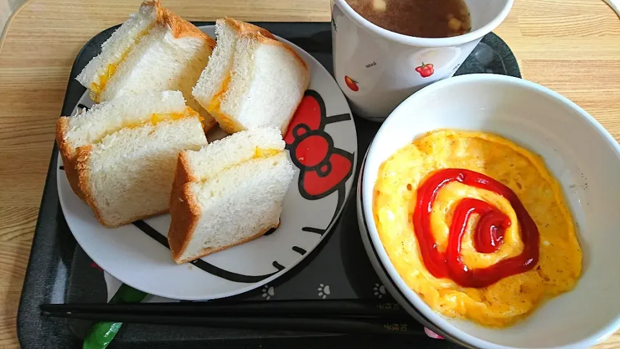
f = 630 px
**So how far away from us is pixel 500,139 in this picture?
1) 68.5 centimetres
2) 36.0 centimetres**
2) 36.0 centimetres

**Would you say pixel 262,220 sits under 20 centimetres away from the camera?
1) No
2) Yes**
1) No

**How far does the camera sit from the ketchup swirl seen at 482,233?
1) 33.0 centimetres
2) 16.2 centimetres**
1) 33.0 centimetres

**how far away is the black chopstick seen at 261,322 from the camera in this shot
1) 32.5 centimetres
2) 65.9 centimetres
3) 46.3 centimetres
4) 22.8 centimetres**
1) 32.5 centimetres

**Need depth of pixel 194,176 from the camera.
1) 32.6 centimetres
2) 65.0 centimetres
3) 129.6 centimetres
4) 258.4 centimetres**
1) 32.6 centimetres

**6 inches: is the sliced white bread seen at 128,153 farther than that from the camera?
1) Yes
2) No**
1) Yes

